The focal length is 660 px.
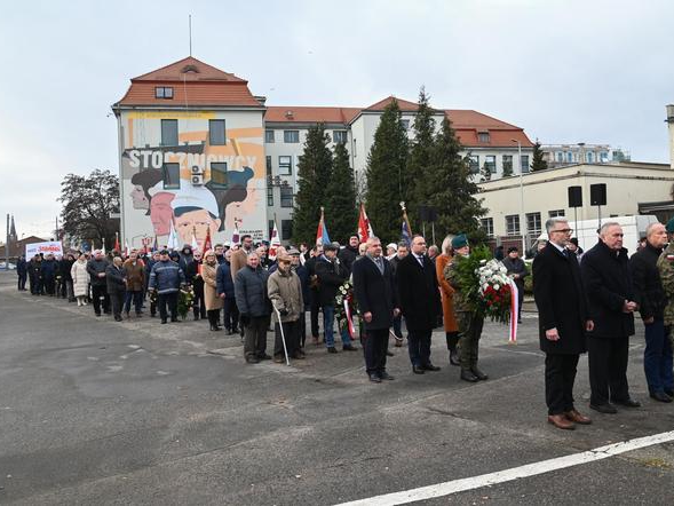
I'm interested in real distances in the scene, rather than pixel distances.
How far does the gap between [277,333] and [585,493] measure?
23.5 ft

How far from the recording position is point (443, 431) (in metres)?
6.50

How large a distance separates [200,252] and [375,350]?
10881mm

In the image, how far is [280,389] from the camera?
8.98 m

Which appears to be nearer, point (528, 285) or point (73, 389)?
point (73, 389)

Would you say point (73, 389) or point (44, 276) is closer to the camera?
point (73, 389)

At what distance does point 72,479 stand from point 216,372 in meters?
4.84

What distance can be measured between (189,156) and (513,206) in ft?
88.5

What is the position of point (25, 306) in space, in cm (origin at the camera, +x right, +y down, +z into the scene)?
(-1191, 204, 2553)

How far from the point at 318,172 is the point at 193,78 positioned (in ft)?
46.3

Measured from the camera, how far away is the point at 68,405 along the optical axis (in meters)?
8.54

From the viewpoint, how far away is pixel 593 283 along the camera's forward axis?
22.9 feet

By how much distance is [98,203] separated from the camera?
71807 mm

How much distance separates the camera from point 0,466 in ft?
20.2

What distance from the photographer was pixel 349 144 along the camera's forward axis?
7742 centimetres

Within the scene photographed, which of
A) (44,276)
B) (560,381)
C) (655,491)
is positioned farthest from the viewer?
(44,276)

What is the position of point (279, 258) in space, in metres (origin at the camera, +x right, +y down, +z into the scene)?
(-0.95, 0.09, 11.01)

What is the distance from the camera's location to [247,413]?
7.69m

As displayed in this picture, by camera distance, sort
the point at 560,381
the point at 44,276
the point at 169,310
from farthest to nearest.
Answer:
1. the point at 44,276
2. the point at 169,310
3. the point at 560,381

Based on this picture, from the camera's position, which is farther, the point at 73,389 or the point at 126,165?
the point at 126,165

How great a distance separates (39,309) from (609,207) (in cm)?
4013

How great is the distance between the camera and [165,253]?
17310mm

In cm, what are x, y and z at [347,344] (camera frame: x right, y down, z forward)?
(19, 168, 1223)
